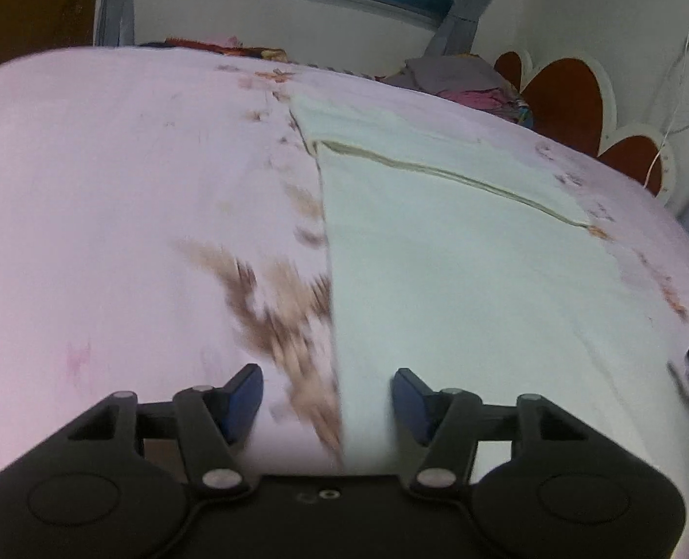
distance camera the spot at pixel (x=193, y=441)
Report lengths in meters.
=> Around 0.072 meters.
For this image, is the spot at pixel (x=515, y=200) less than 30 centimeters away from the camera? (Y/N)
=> N
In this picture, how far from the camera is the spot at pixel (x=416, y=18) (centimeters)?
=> Its depth is about 166.1 centimeters.
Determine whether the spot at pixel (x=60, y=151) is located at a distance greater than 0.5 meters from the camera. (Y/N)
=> N
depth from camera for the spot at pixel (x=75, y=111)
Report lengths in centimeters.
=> About 27.4 centimeters from the camera.
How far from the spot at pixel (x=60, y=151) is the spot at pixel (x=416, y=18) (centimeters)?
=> 210.1 centimeters or so.
